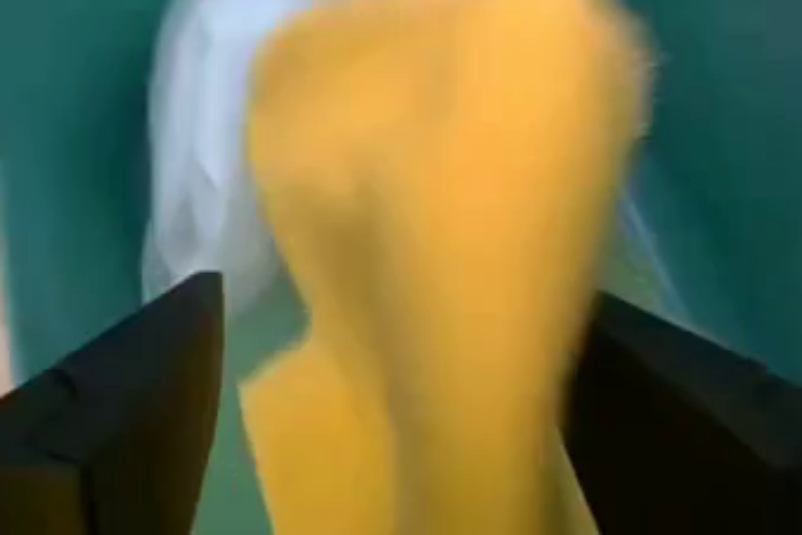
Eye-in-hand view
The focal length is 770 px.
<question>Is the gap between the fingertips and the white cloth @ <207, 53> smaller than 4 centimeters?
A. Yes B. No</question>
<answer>B</answer>
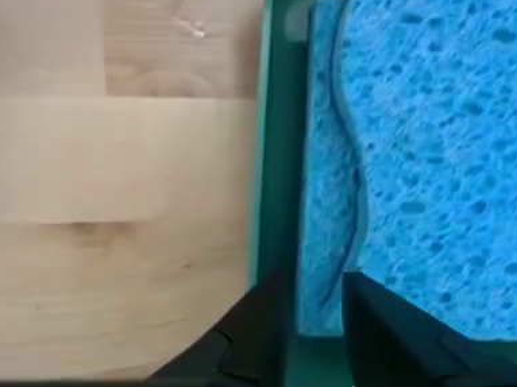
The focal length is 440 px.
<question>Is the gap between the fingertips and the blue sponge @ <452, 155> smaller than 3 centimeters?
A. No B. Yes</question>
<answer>A</answer>
